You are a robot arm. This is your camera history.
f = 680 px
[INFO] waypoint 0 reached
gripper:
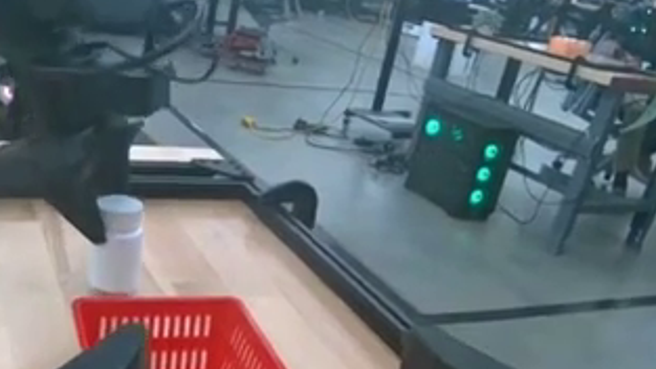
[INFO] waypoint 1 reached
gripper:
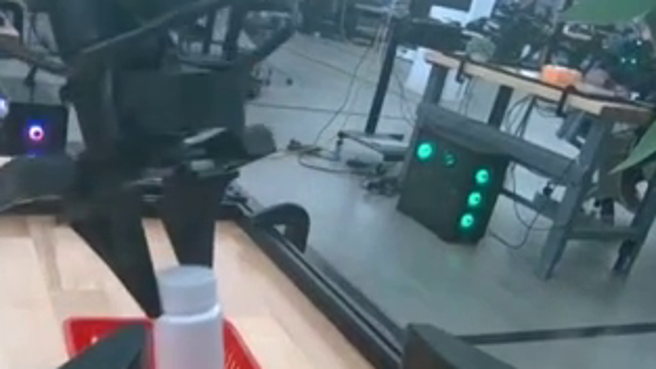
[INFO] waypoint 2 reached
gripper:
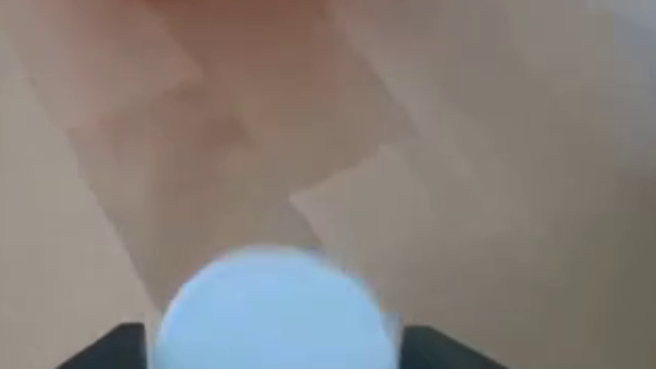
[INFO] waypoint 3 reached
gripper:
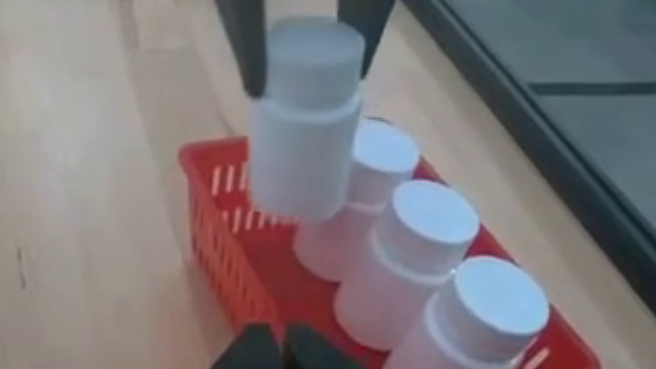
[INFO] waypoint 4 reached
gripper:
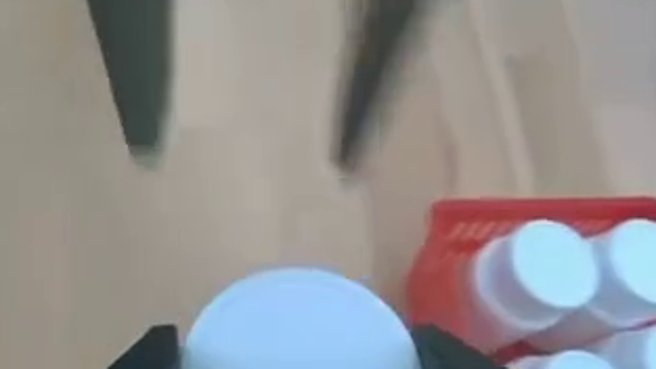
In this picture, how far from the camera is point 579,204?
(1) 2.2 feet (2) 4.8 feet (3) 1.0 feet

3

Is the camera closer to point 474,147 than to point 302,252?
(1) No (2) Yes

1

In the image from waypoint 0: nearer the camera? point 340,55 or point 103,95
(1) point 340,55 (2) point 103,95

2

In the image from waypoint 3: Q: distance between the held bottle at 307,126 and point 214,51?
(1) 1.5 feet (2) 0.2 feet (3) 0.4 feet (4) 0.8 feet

4

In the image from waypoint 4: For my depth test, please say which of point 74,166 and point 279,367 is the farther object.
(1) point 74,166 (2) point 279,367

1

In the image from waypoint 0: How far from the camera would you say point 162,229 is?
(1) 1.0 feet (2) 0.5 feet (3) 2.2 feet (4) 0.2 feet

3

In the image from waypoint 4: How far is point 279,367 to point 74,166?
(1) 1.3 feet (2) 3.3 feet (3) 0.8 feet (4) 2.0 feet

3

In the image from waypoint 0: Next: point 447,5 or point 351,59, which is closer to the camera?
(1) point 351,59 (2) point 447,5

2

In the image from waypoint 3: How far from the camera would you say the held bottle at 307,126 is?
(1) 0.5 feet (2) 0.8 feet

2

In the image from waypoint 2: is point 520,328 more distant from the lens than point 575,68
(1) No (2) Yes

1

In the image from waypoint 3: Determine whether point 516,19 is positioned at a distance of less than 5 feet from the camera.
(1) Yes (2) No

2

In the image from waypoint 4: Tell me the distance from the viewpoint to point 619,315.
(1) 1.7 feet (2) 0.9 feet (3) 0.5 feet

2

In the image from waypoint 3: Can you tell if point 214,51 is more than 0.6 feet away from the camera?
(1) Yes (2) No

1

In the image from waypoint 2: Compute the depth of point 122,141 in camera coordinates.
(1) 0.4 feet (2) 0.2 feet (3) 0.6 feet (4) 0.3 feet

3

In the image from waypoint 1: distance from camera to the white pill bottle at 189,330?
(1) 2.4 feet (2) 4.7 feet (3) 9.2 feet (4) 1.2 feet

4

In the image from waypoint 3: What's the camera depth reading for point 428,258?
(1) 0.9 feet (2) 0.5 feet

1

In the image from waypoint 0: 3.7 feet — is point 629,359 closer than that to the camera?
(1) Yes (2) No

2

